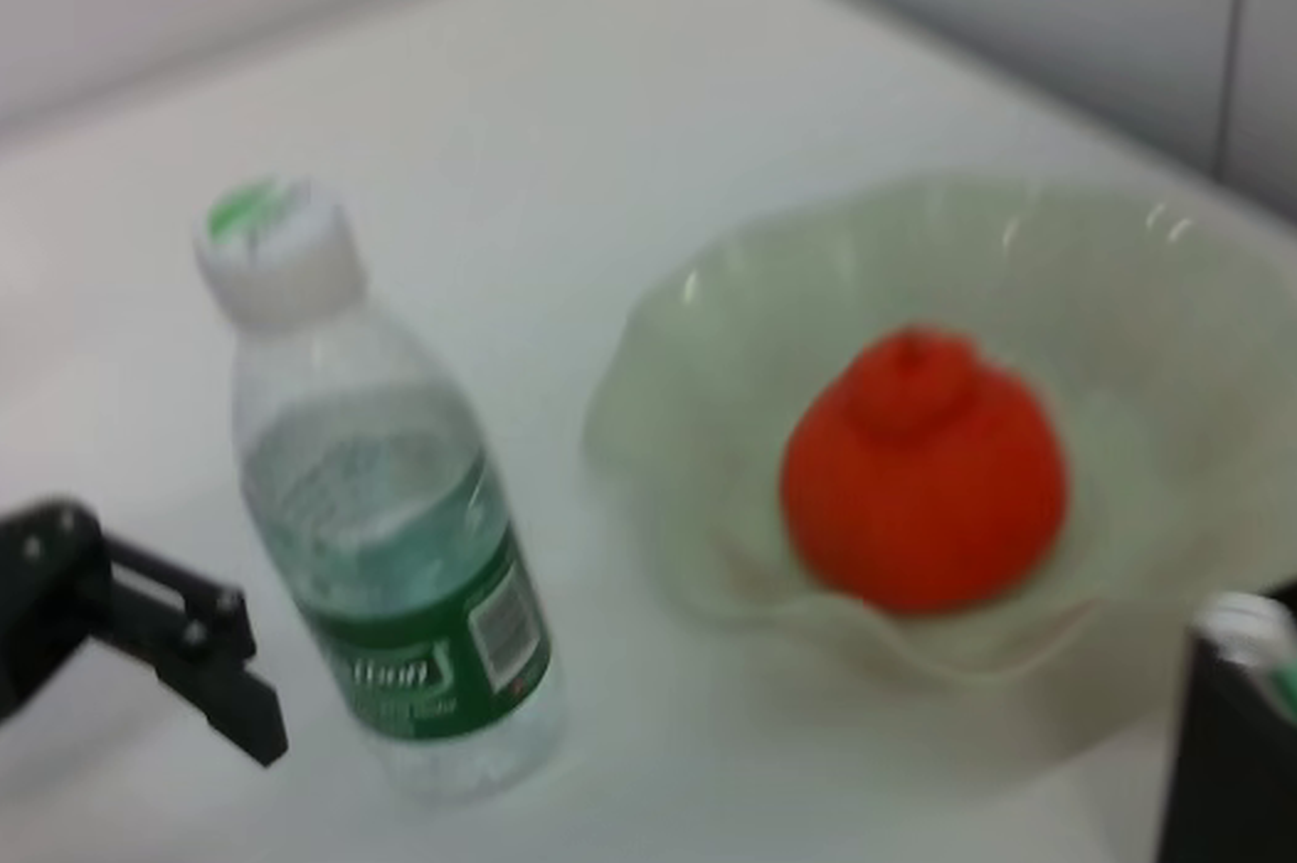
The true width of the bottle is 5.8 cm.
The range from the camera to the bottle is 34.6 cm.
